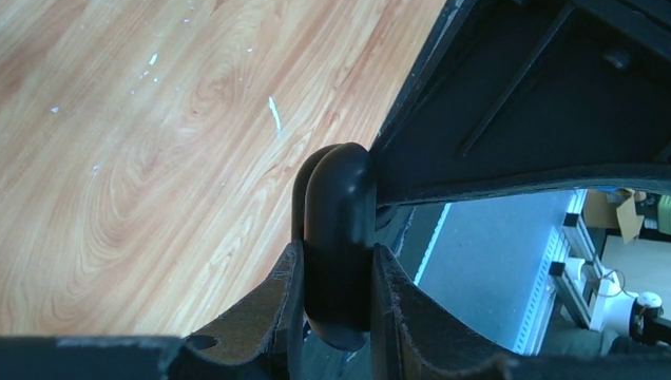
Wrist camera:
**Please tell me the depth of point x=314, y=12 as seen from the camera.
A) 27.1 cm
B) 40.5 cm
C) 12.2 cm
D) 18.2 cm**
B) 40.5 cm

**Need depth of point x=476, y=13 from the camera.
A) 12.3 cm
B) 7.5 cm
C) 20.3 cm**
A) 12.3 cm

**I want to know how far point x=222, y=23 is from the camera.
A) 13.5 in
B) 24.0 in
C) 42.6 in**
A) 13.5 in

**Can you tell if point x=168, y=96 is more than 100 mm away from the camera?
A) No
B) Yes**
B) Yes

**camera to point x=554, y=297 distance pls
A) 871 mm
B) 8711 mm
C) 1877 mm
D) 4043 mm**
A) 871 mm

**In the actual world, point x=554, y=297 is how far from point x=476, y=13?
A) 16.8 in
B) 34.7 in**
B) 34.7 in

